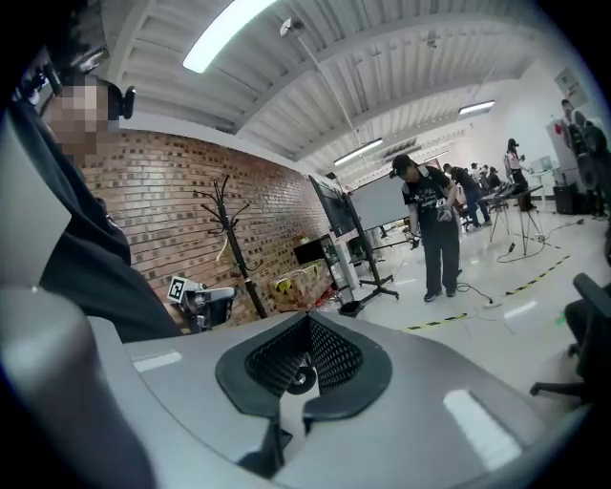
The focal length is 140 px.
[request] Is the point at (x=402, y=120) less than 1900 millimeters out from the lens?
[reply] Nope.
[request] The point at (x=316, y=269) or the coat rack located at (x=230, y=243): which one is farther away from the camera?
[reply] The point at (x=316, y=269).
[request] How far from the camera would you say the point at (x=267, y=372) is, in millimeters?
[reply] 64 millimeters.
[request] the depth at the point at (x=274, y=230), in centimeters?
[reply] 171.0 centimeters.
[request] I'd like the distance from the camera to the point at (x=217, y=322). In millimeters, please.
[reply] 336 millimeters.
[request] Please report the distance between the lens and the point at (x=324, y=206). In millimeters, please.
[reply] 1392 millimeters.
